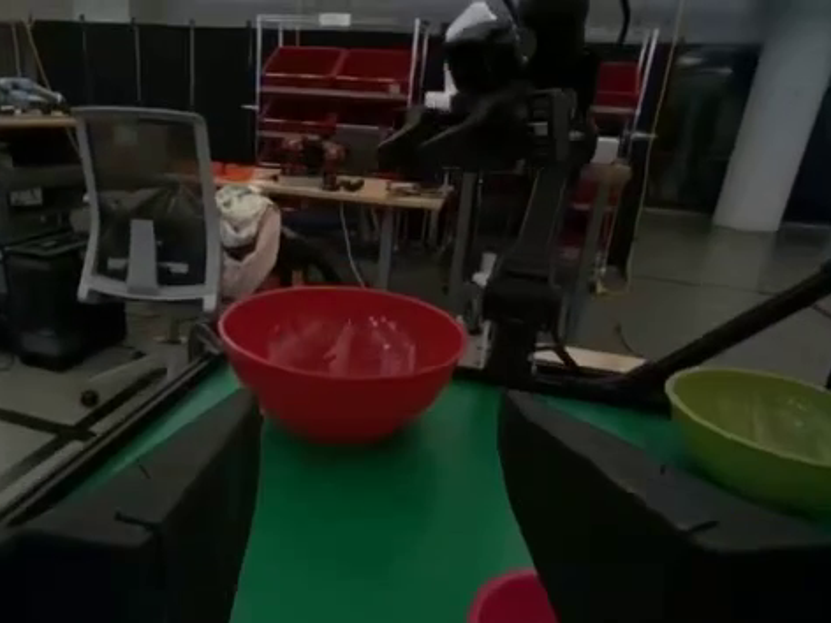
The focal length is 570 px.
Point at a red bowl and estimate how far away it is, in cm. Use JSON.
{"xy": [342, 351], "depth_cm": 68.5}
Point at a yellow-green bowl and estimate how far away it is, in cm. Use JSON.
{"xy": [761, 416], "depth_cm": 60.0}
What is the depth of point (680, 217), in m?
5.638
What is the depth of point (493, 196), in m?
2.887
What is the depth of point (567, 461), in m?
0.081
